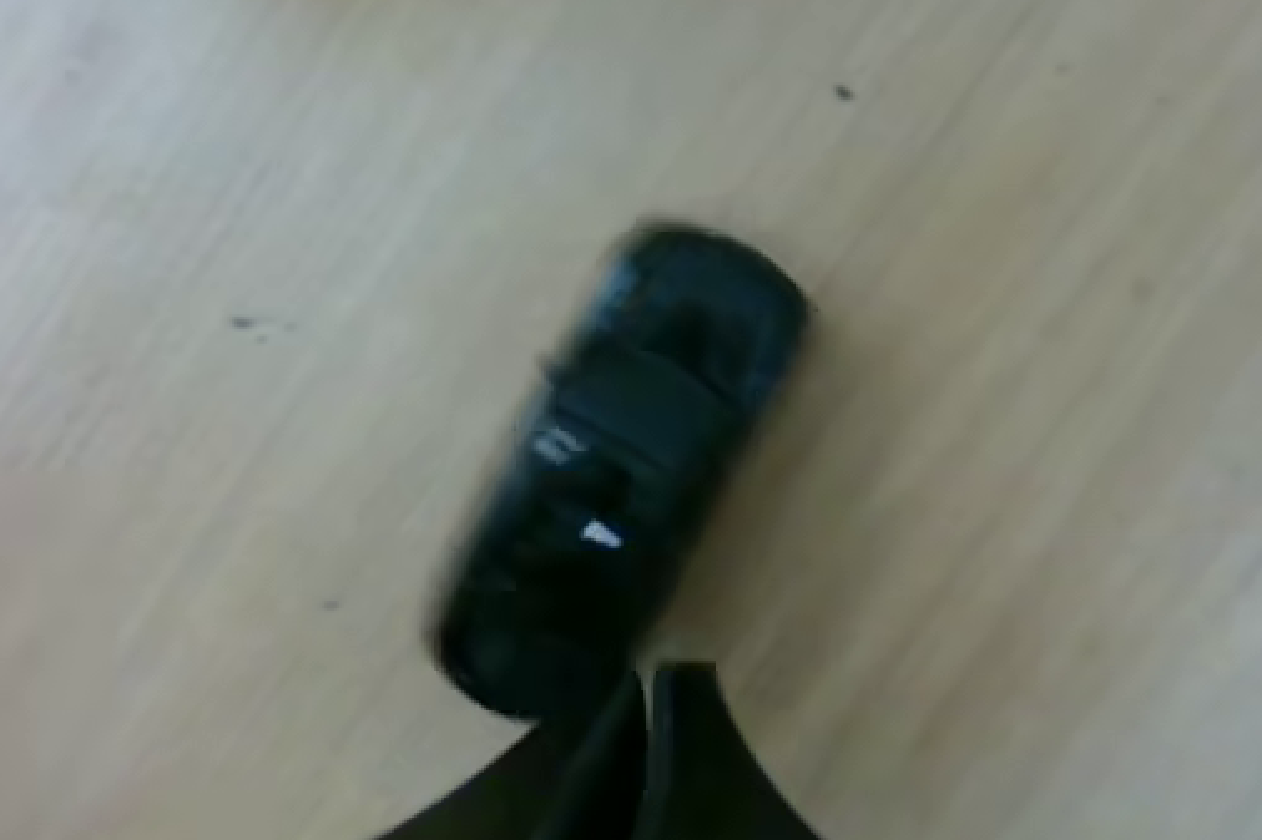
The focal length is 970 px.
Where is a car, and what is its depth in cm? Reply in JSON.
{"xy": [619, 472], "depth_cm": 12.2}
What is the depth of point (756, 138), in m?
0.135
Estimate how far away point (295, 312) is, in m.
0.143
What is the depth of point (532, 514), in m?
0.123
